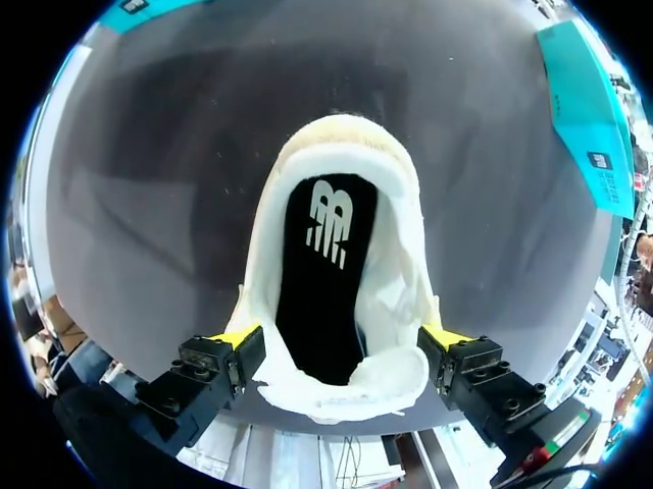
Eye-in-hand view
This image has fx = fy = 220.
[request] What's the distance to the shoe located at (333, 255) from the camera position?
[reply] 15 centimeters
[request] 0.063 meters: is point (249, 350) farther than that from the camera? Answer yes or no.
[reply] yes
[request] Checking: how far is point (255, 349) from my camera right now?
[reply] 9 centimeters
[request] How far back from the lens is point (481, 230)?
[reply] 20 centimeters
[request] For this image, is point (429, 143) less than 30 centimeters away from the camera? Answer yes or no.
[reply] yes
